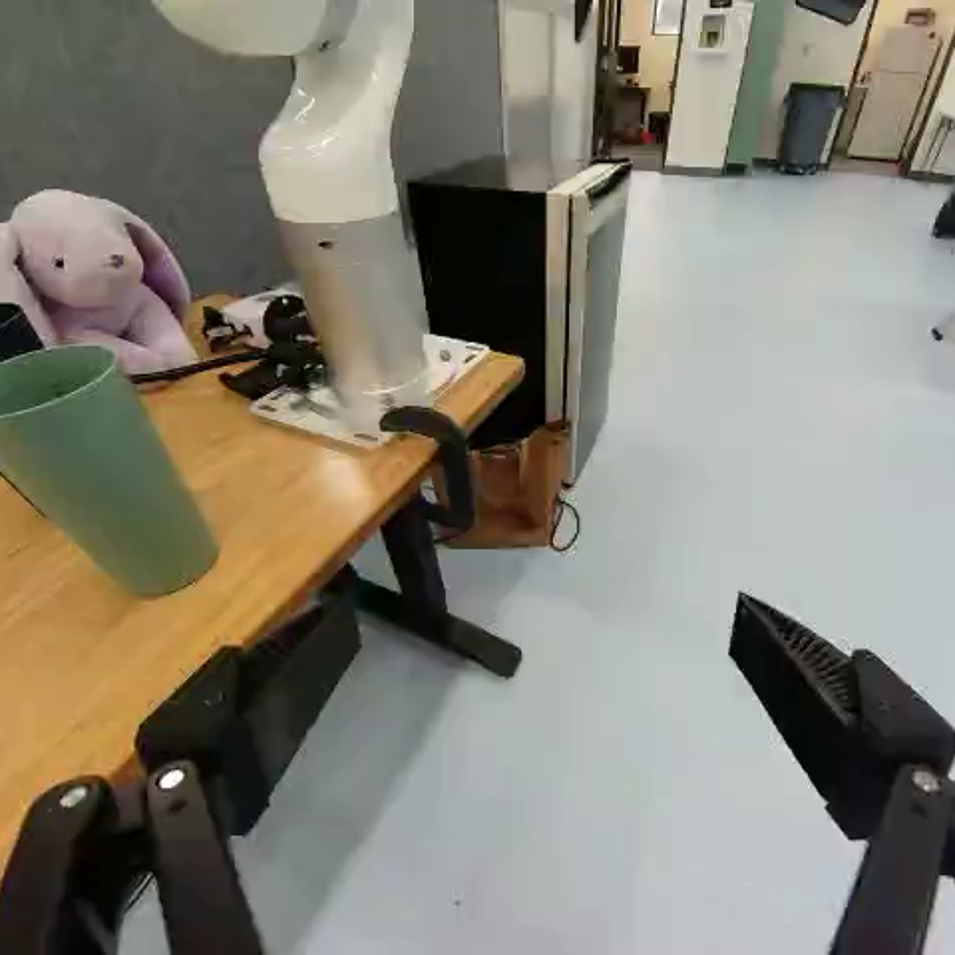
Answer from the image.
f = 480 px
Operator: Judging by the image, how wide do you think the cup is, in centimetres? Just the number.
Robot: 8.8
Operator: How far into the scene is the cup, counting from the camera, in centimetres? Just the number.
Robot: 28.1
